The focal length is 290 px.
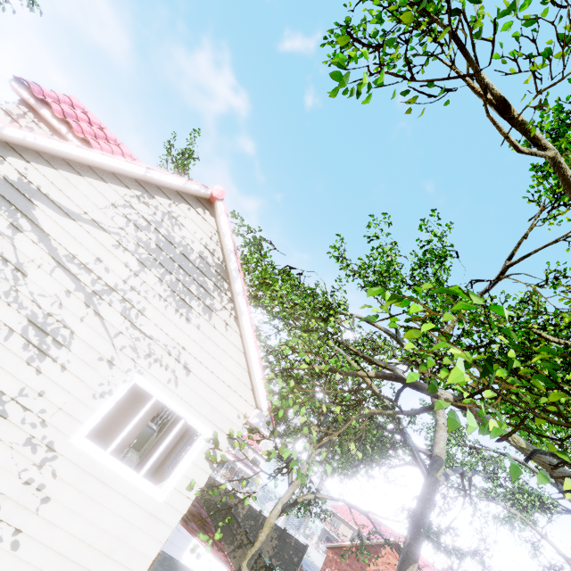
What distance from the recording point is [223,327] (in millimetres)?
6488

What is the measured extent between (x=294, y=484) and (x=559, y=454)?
563 inches

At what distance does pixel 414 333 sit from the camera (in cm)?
198

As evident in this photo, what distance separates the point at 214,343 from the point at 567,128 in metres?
10.8

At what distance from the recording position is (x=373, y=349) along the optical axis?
2012 cm

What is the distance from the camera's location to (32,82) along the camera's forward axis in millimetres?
5980

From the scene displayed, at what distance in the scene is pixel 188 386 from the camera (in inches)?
233

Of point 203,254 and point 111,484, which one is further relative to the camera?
point 203,254

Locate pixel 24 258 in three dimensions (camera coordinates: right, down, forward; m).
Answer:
(-4.63, -0.48, 5.07)

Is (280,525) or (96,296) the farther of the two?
(280,525)

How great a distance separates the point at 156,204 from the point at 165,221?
0.42m

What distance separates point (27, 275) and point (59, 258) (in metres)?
0.55

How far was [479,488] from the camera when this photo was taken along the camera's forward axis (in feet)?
96.8

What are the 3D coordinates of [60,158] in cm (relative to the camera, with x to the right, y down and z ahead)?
(-444, -251, 563)

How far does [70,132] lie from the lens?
609 cm

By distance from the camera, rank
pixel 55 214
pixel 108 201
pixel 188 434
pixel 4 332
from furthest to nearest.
1. pixel 188 434
2. pixel 108 201
3. pixel 55 214
4. pixel 4 332

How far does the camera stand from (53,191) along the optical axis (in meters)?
5.47

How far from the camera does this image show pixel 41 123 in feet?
19.7

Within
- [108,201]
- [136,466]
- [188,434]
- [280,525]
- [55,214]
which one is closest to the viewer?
[55,214]

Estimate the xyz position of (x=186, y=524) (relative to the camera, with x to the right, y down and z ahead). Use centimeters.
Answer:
(-254, 608, 728)

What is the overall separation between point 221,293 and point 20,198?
13.3ft

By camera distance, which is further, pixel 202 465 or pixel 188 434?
pixel 188 434

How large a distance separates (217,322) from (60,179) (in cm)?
415
